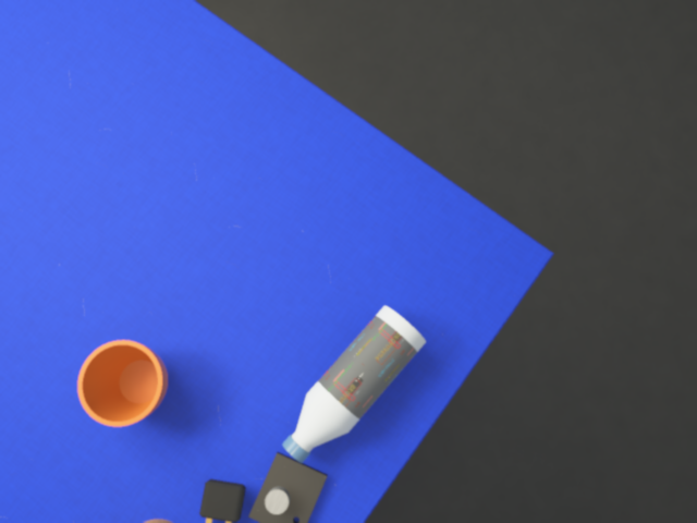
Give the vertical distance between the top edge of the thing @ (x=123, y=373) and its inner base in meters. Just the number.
0.062

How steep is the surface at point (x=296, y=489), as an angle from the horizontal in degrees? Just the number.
0

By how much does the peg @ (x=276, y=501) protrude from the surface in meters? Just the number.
0.018

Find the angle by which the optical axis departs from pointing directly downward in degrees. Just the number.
10

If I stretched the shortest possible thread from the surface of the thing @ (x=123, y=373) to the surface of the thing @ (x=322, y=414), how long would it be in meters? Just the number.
0.139

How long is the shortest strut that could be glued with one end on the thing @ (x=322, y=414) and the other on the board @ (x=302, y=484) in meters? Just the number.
0.011

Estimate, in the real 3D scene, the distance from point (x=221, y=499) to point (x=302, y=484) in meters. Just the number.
0.089

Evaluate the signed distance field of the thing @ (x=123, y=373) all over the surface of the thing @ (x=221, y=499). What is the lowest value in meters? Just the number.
0.098

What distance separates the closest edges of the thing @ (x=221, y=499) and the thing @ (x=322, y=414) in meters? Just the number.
0.066

